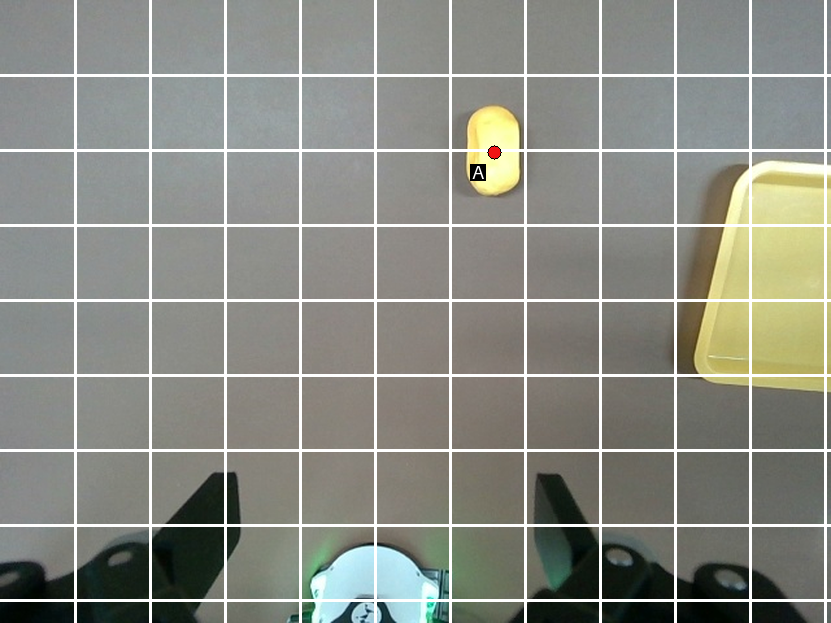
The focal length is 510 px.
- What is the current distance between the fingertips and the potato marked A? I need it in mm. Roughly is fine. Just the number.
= 431
